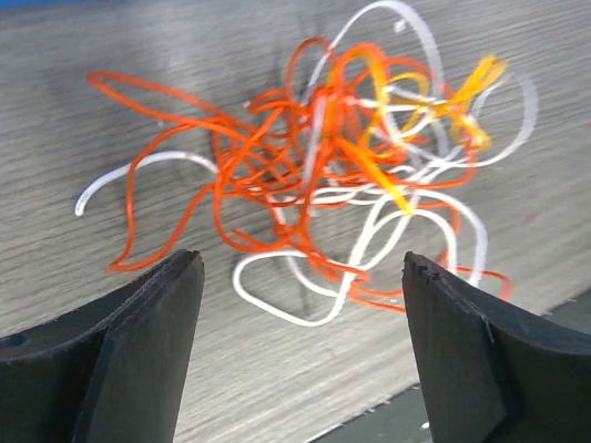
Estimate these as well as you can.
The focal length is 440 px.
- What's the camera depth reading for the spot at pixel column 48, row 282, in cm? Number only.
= 16.4
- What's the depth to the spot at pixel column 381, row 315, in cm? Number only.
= 22.6
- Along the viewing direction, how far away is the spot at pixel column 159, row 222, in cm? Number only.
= 17.4
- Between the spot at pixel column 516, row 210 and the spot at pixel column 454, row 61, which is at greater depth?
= spot at pixel column 516, row 210
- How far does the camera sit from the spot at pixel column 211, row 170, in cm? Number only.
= 17.6
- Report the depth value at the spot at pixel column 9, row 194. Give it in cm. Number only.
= 15.2
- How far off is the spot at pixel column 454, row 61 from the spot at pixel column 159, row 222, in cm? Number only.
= 15.7
